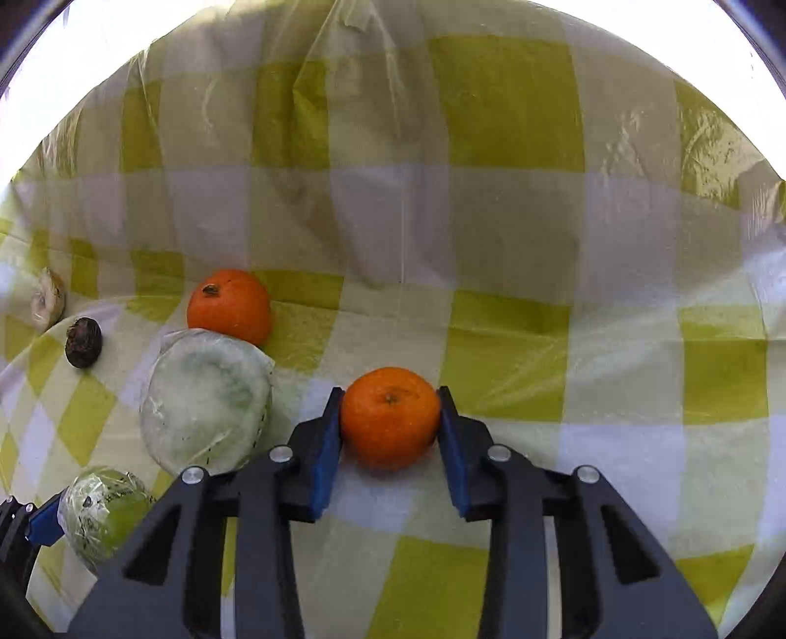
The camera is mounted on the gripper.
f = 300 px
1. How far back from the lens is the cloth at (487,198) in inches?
4.4
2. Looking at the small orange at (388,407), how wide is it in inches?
1.4
